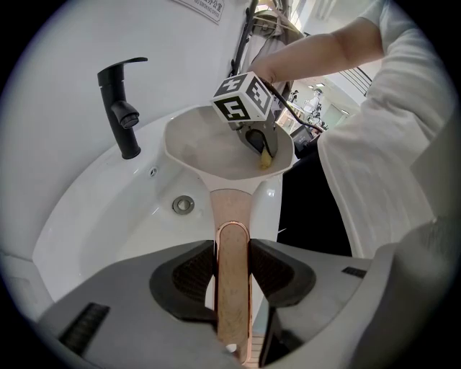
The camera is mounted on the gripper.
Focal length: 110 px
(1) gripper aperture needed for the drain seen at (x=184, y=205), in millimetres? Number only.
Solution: 61
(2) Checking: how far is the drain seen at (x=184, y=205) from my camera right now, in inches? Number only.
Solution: 11.1
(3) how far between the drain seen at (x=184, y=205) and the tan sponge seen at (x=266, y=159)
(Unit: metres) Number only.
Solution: 0.253
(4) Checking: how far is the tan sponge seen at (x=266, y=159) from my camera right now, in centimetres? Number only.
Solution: 26.9
